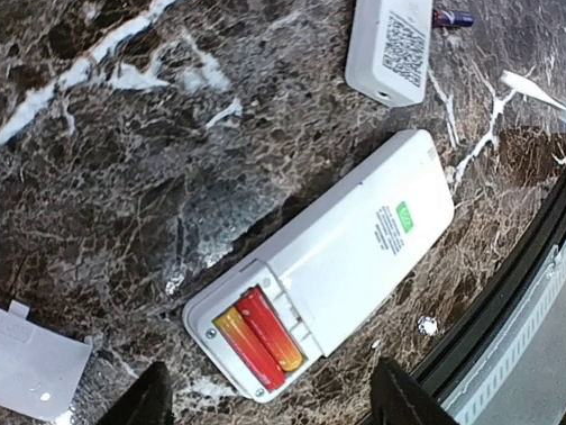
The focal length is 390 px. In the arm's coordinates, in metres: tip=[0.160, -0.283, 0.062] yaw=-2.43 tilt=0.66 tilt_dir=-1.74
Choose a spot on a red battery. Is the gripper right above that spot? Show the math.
Red battery: at (259, 316)
Spot straight below the gripper: (216, 330)
Gap right in the picture ~ 0.016 m
Gap up in the picture ~ 0.002 m
Picture right, in the arm's axes = (cos(yaw), sin(yaw)) = (cos(-2.43), sin(-2.43)) = (-0.757, -0.653)
Picture up, in the arm's axes = (-sin(yaw), cos(yaw)) = (0.653, -0.757)
Move = gap right * picture right + gap up * picture up = 0.016 * (-0.757, -0.653) + 0.002 * (0.653, -0.757) = (-0.011, -0.012) m
Goal = tip + move = (0.160, -0.283) + (-0.011, -0.012) = (0.149, -0.295) m
Length of the move = sqrt((-0.011)**2 + (-0.012)**2) = 0.016 m
Lined up (within 0.02 m)? 0.016 < 0.02, so yes
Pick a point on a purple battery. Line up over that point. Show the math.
Purple battery: at (443, 18)
Spot straight below the gripper: (216, 330)
Gap right in the picture ~ 0.140 m
Gap up in the picture ~ 0.139 m
Picture right, in the arm's axes = (cos(yaw), sin(yaw)) = (cos(-2.43), sin(-2.43)) = (-0.757, -0.653)
Picture up, in the arm's axes = (-sin(yaw), cos(yaw)) = (0.653, -0.757)
Move = gap right * picture right + gap up * picture up = 0.140 * (-0.757, -0.653) + 0.139 * (0.653, -0.757) = (-0.015, -0.197) m
Goal = tip + move = (0.160, -0.283) + (-0.015, -0.197) = (0.145, -0.480) m
Length of the move = sqrt((-0.015)**2 + (-0.197)**2) = 0.198 m
Lined up already (within 0.02 m)? 0.198 >= 0.02, so no
